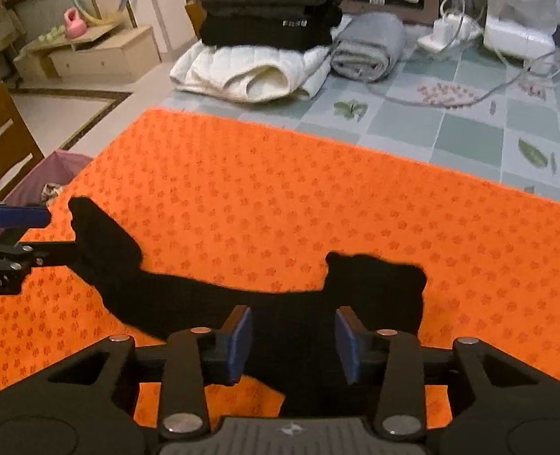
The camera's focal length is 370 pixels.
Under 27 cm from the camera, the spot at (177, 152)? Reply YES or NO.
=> NO.
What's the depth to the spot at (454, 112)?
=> Around 50.3 cm.
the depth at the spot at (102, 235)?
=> Around 40.3 cm.
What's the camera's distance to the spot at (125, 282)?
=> Around 36.7 cm.
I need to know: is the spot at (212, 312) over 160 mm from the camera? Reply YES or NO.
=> YES.
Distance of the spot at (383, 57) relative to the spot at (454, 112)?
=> Around 14.4 cm.
